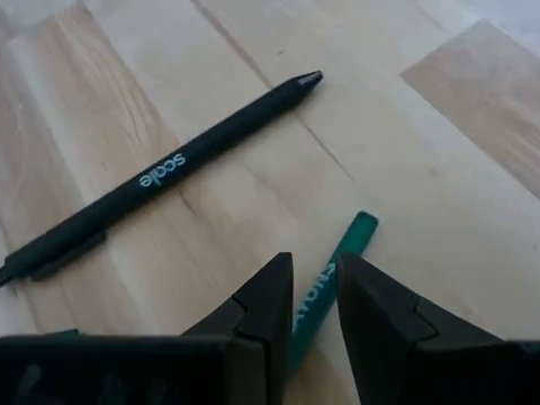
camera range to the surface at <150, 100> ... 6.4in
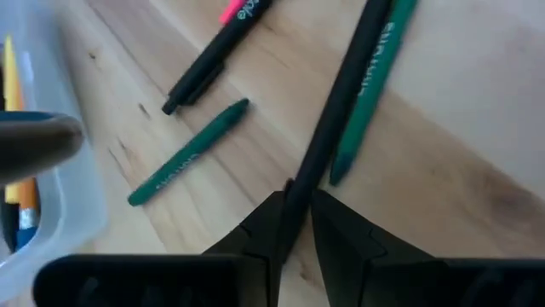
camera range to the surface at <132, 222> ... 6.2in
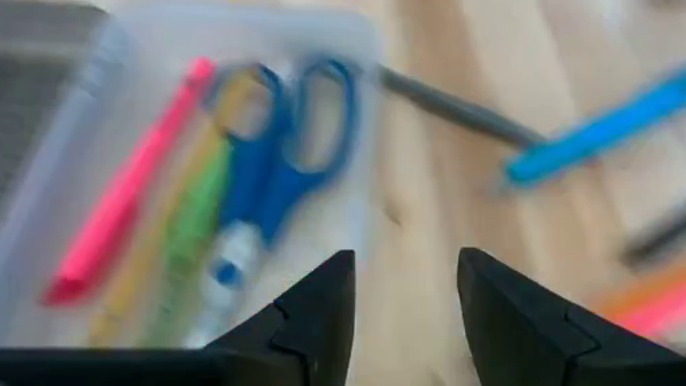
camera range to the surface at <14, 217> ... 6.8in
